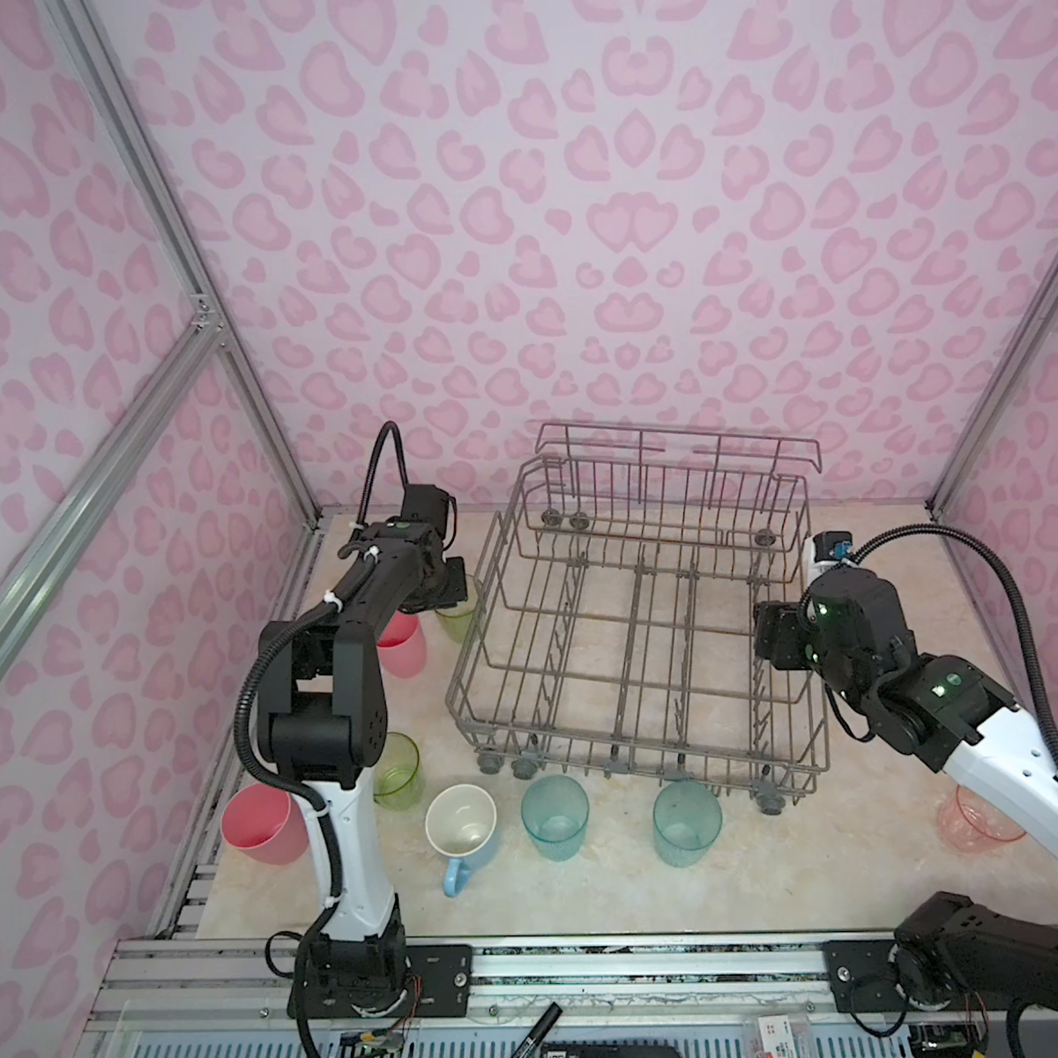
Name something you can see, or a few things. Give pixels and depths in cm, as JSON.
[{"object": "white blue ceramic mug", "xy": [457, 813], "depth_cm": 78.1}]
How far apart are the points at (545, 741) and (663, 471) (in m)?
0.468
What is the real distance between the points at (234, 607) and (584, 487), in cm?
59.2
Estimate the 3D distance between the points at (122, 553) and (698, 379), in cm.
84.1
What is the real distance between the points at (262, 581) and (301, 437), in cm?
25.5
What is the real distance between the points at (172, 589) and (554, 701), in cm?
53.7
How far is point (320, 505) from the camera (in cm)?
125.7
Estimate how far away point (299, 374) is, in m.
1.048
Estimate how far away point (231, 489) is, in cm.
103.0
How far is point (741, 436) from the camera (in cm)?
113.9
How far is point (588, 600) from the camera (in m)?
1.096
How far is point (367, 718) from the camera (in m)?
0.556
